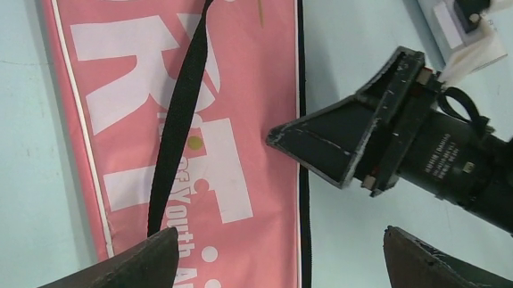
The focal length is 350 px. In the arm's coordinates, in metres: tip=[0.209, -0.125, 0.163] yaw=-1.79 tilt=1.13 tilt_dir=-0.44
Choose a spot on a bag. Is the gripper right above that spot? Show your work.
Bag: at (120, 32)
Spot straight below the gripper: (209, 243)
Offset right in the picture ≈ -0.077 m
Offset up in the picture ≈ 0.160 m
Picture right, in the arm's axes = (cos(yaw), sin(yaw)) = (cos(-1.79), sin(-1.79)) = (-0.217, -0.976)
Picture up, in the arm's axes = (-sin(yaw), cos(yaw)) = (0.976, -0.217)
Move = offset right × picture right + offset up × picture up = -0.077 × (-0.217, -0.976) + 0.160 × (0.976, -0.217) = (0.173, 0.040) m
New position = tip + move = (0.209, -0.125) + (0.173, 0.040) = (0.382, -0.085) m
Distance to move = √(0.173² + 0.040²) = 0.178 m
Lined up (within 0.02 m)? 0.178 ≥ 0.02, so no
